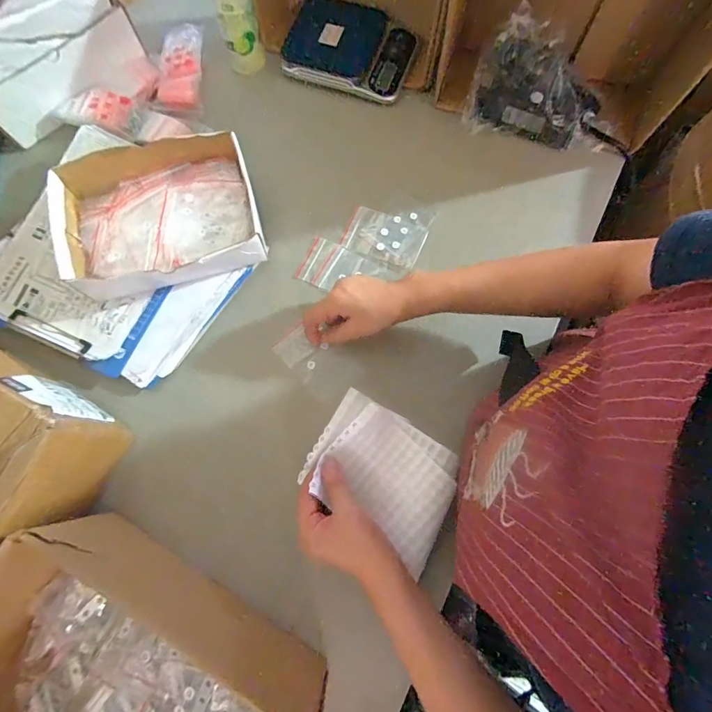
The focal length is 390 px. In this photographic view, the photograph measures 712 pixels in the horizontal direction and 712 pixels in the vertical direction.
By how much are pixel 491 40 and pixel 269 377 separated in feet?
1.783

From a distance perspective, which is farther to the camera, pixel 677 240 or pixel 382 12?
pixel 382 12

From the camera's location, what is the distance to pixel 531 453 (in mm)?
283

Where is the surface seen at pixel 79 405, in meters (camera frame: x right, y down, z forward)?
(-0.310, 0.056, 0.435)

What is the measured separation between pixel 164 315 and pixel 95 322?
8.7 cm

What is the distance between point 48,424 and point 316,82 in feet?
1.995

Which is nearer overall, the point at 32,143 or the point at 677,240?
the point at 677,240

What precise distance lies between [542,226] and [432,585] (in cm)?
47.9

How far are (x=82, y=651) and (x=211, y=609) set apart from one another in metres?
0.137

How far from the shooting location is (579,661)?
19.1 cm

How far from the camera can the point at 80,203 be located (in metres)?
0.530

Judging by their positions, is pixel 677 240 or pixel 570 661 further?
pixel 677 240

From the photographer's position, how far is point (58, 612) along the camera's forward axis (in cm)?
40.1

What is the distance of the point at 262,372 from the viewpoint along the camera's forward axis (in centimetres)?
50.9

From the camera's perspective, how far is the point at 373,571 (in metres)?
0.389

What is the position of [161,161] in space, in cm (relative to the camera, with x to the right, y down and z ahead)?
(-26.5, -26.5, 53.0)

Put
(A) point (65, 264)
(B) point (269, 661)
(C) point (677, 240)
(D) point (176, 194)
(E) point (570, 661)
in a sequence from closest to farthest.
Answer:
1. (E) point (570, 661)
2. (C) point (677, 240)
3. (B) point (269, 661)
4. (A) point (65, 264)
5. (D) point (176, 194)

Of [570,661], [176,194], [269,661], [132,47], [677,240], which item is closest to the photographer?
[570,661]

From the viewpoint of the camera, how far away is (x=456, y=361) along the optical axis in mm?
511

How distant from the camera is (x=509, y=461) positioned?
29.3 centimetres

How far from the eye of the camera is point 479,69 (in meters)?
0.535

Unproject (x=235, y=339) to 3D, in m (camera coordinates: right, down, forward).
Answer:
(-0.159, -0.022, 0.511)

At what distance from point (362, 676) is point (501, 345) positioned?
1.397 ft
